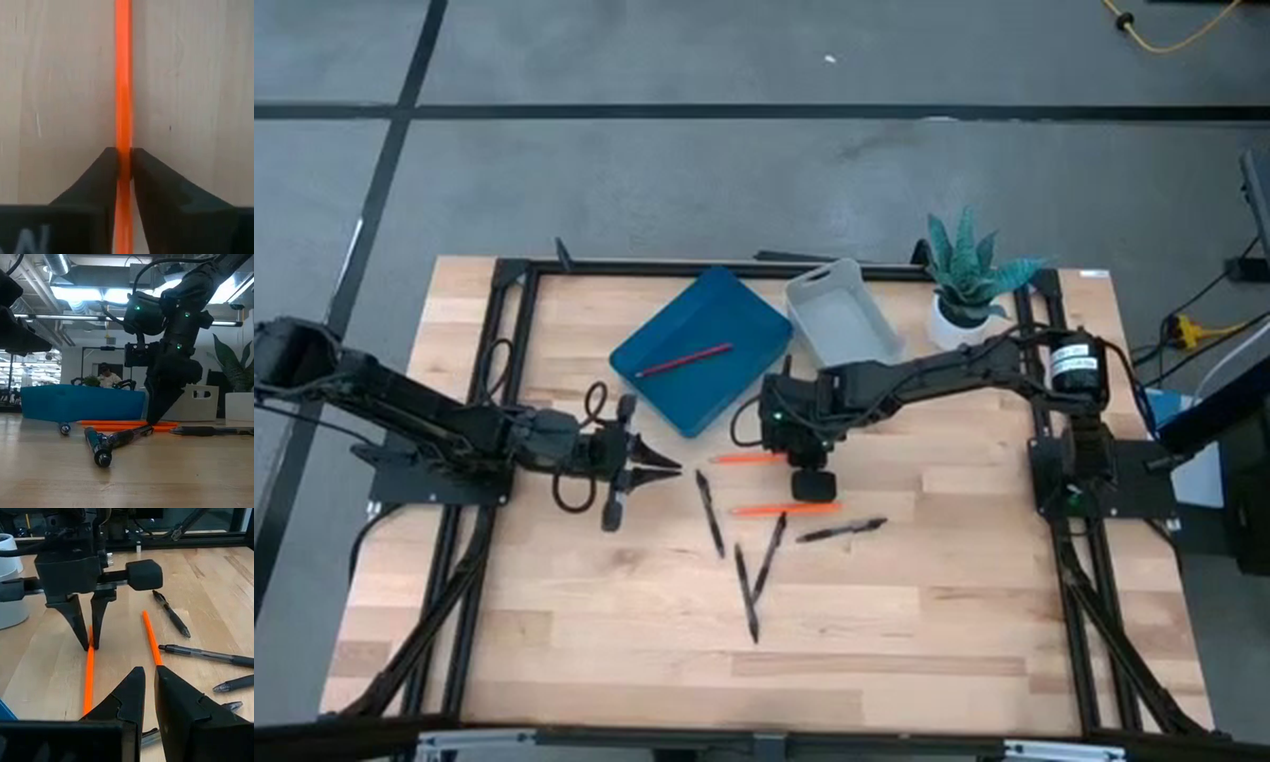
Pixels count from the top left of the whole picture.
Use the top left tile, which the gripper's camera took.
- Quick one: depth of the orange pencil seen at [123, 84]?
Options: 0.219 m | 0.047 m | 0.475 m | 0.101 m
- 0.101 m
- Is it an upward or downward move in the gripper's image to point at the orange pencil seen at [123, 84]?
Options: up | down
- up
